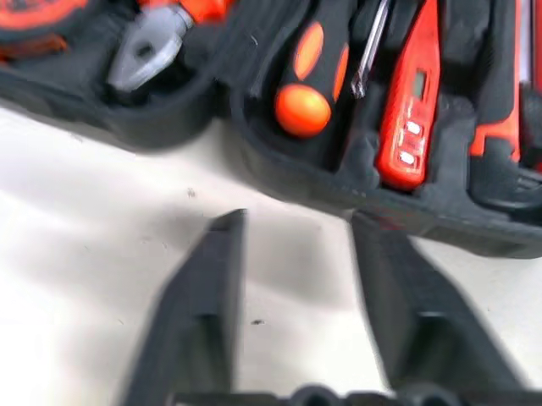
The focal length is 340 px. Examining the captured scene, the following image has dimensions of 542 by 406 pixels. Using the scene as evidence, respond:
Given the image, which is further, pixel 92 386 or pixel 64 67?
pixel 64 67

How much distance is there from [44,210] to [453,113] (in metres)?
0.15

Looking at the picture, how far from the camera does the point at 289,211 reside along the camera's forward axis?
4.80 inches

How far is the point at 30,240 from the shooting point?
117 mm

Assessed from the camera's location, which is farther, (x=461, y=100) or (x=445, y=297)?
(x=461, y=100)

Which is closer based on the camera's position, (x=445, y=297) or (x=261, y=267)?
(x=445, y=297)

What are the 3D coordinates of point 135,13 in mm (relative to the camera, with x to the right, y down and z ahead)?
(-59, -83, 144)

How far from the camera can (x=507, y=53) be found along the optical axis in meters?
0.13

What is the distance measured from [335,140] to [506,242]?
0.217ft

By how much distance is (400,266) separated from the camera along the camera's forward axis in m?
0.08

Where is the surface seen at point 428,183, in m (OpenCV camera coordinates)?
(0.051, -0.006, 0.108)

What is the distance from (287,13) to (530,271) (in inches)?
5.30

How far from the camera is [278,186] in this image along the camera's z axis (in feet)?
0.39

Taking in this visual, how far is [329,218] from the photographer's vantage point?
0.398 ft

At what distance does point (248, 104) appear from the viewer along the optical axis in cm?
12.0

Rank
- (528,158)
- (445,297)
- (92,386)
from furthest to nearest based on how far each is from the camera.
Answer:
(528,158) > (92,386) > (445,297)

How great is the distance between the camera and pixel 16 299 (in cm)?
11.0

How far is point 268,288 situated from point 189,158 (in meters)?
0.06

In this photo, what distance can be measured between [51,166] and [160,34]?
67 mm

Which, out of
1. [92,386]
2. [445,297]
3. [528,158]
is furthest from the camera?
[528,158]

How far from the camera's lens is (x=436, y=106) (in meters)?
0.13

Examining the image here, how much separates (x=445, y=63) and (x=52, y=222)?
168 millimetres

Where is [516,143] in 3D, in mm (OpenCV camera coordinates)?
(87, -21, 118)
